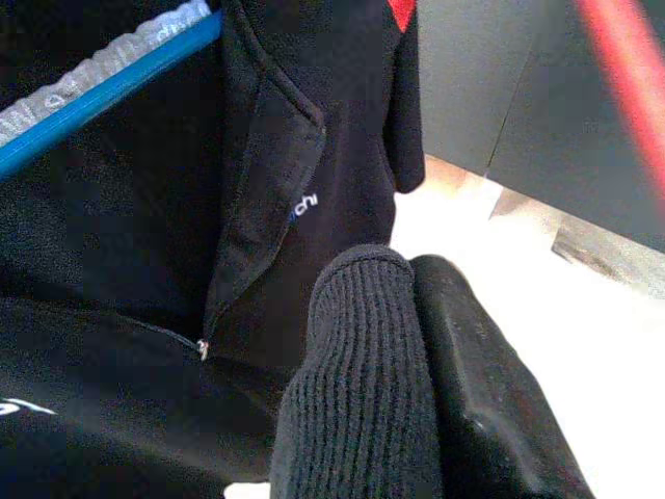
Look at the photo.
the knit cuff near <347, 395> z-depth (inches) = 2.4
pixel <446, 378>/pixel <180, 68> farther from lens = pixel <180, 68>
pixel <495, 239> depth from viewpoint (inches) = 33.4
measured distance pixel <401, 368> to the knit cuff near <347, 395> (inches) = 0.3
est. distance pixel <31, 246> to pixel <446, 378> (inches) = 6.1
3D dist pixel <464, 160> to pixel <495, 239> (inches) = 9.5
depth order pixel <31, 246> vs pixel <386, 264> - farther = pixel <31, 246>
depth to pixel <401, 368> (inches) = 2.4
